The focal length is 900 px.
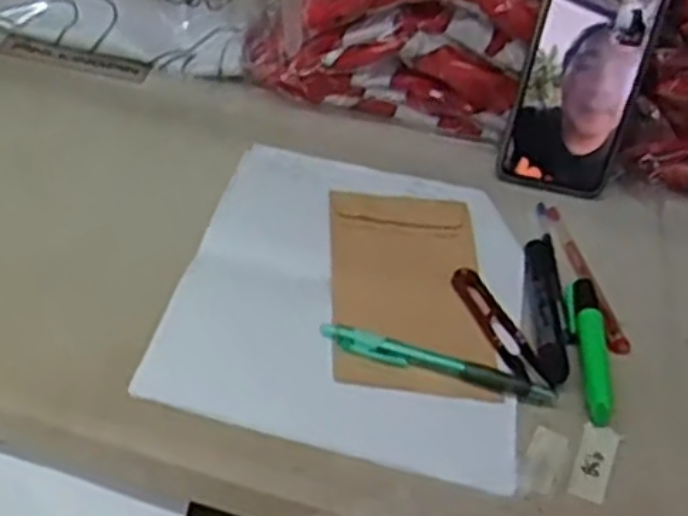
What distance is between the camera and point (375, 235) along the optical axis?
638 millimetres

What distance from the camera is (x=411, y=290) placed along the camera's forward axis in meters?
0.60

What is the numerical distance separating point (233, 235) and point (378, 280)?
0.10 metres

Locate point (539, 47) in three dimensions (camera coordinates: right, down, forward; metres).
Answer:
(0.141, -0.155, 0.695)

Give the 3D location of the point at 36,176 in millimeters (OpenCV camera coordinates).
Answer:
(-232, -61, 654)

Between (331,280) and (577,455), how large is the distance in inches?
7.31

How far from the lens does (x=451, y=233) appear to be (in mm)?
655

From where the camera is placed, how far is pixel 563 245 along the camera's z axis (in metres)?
0.68

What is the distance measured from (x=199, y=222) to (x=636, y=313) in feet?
0.98

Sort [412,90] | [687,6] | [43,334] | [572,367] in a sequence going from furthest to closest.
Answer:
[412,90]
[687,6]
[572,367]
[43,334]

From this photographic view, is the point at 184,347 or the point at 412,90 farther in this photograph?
the point at 412,90

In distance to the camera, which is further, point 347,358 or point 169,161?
point 169,161

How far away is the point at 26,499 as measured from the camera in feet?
1.53

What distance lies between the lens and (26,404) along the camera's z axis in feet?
1.56

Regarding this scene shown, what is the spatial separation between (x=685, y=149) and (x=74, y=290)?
1.560 ft

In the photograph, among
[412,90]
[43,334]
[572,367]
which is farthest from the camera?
[412,90]

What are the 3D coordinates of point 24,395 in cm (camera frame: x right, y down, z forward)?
(-17.8, 7.7, 47.8)

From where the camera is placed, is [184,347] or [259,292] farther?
[259,292]

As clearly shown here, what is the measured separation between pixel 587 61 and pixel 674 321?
200 millimetres

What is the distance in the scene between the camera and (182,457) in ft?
1.54

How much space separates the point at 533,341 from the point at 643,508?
0.392 feet

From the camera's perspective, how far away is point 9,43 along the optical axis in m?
0.78

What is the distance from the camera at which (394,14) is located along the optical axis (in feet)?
2.37
